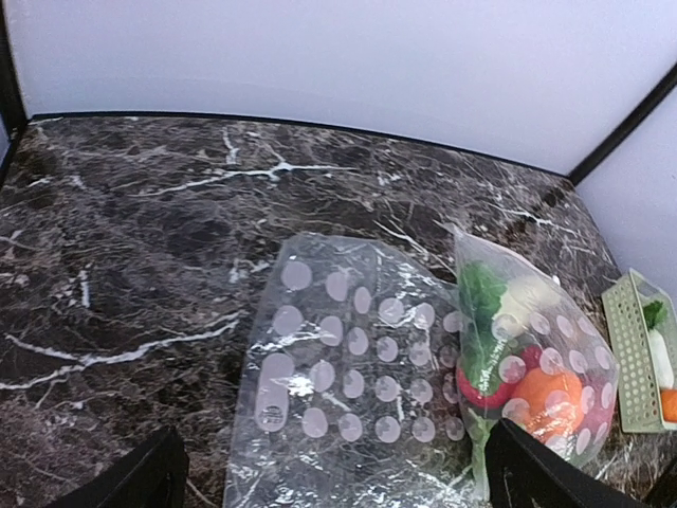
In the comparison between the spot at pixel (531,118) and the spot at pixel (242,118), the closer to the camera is the spot at pixel (242,118).
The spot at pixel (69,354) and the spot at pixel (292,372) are 198 millimeters apart.
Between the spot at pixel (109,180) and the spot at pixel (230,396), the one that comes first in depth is the spot at pixel (230,396).
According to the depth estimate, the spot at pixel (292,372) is 286 millimeters from the camera.
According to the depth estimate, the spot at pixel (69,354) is 249 millimeters from the camera.
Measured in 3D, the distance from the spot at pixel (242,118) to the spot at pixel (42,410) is 425 millimeters.
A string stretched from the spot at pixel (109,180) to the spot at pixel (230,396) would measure 267 millimeters.
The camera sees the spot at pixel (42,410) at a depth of 216 millimeters.
